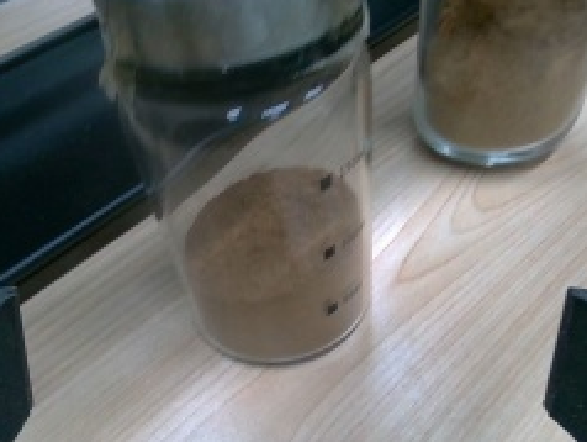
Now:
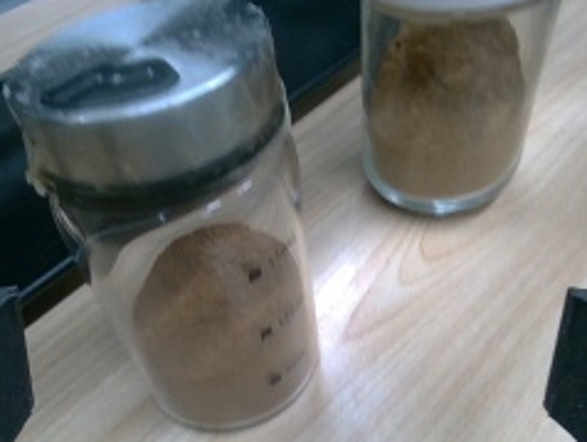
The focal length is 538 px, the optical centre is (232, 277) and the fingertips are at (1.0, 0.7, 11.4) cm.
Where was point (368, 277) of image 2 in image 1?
[420, 225]
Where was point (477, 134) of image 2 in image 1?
[539, 78]
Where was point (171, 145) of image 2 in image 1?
[254, 25]
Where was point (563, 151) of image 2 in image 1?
out of view
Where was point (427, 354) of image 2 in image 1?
[482, 297]
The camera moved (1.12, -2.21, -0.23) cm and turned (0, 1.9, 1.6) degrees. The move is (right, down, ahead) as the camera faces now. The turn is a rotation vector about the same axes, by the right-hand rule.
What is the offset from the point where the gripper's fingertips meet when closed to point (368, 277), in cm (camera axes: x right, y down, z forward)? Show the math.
Match in image 1: (420, 225)
Lens distortion: small
Without the rotation = (420, 225) rotated by (0, -1.9, -1.6) degrees = (399, 221)
Shift in y = 221 - 277 = -56 px
Pixels from centre = 221 - 277 = -56 px
Depth = (focal length * move down - pixels from centre * move ahead) / shift = (538 * (-2.21) - (-56) * (-0.23)) / (-56) = (-1188.98 - 12.88) / (-56) = -1201.86 / (-56) = 21.5 cm
Right of the camera = (x - centre x) * depth / focal length = (368 - 232) * 21.5 / 538 = 5.4 cm
Down from the camera = (y - centre y) * depth / focal length = (277 - 277) * 21.5 / 538 = 0.0 cm
Offset = (right, down, depth) - fingertips = (5.4, 0.0, 21.5) - (1.0, 0.7, 11.4) = (4.4, -0.7, 10.1) cm
Between the fingers? no
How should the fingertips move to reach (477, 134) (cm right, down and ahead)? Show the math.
Match in image 1: (539, 78)
Lens distortion: small
Without the rotation = (539, 78) rotated by (0, -1.9, -1.6) degrees = (510, 73)
Shift in y = 73 - 134 = -61 px
Pixels from centre = 73 - 277 = -204 px
Depth = (focal length * move down - pixels from centre * move ahead) / shift = (538 * (-2.21) - (-204) * (-0.23)) / (-61) = (-1188.98 - 46.92) / (-61) = -1235.9 / (-61) = 20.3 cm
Right of the camera = (x - centre x) * depth / focal length = (477 - 232) * 20.3 / 538 = 9.2 cm
Down from the camera = (y - centre y) * depth / focal length = (134 - 277) * 20.3 / 538 = -5.4 cm
Offset = (right, down, depth) - fingertips = (9.2, -5.4, 20.3) - (1.0, 0.7, 11.4) = (8.2, -6.1, 8.9) cm
Between the fingers? no
